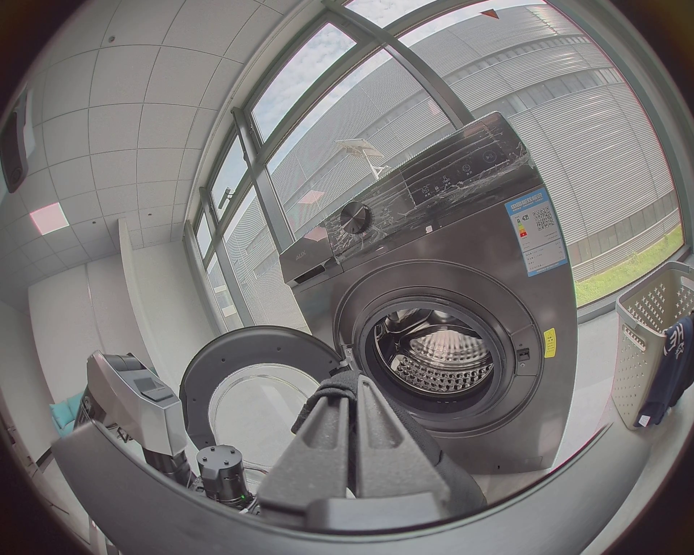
### how far behind pixel (483, 289), depth-wise, is pixel (390, 339)? (Unit: cm) Roughly is fine. Say it as you would aloud.
forty-four centimetres

### Kindly provide the distance between pixel (398, 211) and pixel (185, 207). (Unit: cm) Roughly is fine. Say it as you would aloud.
three hundred ninety-two centimetres

### How far off is pixel (398, 211) from whoever took this picture? (Unit: cm) Roughly is fine. Say it as you would aloud.
twenty-eight centimetres

### Compare the depth of pixel (310, 218) and pixel (208, 216). Which is farther?
pixel (208, 216)

### distance from pixel (270, 151) to pixel (390, 339)? (Unit: cm) Roughly is fine. Say it as you would aloud.
one hundred eighty-two centimetres

### Report the depth value at pixel (185, 207). (Unit: cm) Roughly is fine. Say it as you would aloud.
two hundred fifty-eight centimetres

### Camera-to-pixel (270, 151) range? (Unit: cm) Roughly is fine. Say it as you would aloud.
one hundred forty-six centimetres

